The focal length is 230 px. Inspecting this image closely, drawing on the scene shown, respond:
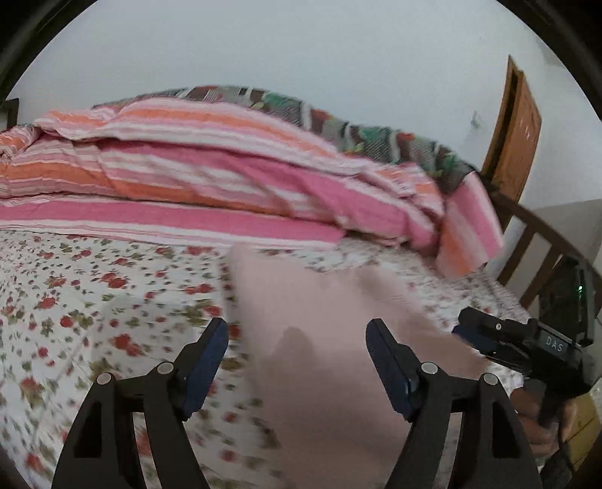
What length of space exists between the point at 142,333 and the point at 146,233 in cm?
19.3

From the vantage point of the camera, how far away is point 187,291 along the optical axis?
255 millimetres

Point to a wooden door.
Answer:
[516, 132]

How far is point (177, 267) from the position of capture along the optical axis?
285 mm

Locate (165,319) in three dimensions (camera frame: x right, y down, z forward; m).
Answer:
(-0.137, 0.060, 0.207)

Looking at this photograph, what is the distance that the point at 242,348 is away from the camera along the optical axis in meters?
0.21

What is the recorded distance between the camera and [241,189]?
393 millimetres

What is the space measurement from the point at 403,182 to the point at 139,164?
57.1 centimetres

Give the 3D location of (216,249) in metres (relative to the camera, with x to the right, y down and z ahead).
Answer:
(-0.127, -0.020, 0.348)

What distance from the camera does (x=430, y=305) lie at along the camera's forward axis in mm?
374

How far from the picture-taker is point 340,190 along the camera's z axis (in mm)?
442

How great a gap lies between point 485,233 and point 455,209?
108 millimetres

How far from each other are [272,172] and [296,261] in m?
0.17

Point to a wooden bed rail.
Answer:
(543, 227)

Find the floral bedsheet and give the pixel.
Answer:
[94, 301]

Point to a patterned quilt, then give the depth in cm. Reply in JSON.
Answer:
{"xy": [339, 120], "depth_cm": 55.6}

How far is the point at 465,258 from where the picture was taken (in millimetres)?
469

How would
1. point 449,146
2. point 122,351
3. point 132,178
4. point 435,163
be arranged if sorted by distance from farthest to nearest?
point 449,146 > point 435,163 > point 132,178 > point 122,351

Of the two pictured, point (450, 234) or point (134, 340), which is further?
point (450, 234)

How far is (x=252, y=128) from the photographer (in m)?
0.37

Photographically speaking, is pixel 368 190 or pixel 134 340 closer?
pixel 134 340

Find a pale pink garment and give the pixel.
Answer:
(320, 339)
